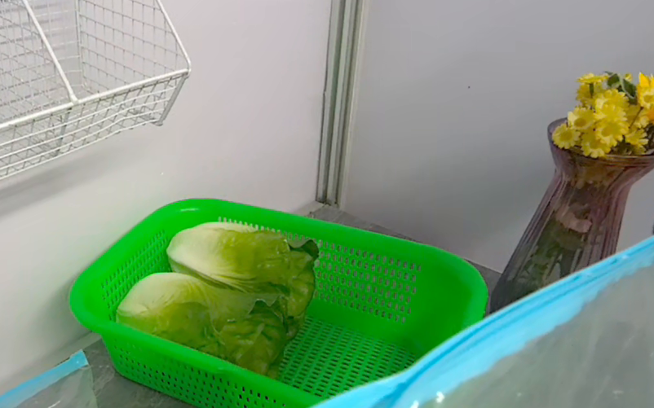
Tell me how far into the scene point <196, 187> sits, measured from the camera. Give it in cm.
73.1 centimetres
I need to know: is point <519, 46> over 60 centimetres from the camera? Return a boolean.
true
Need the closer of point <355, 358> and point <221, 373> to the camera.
point <221, 373>
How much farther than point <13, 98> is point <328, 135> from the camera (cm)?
47.9 centimetres
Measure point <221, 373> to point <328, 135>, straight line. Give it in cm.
55.7 centimetres
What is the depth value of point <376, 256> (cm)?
63.5 centimetres
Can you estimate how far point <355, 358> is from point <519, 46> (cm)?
41.0 centimetres
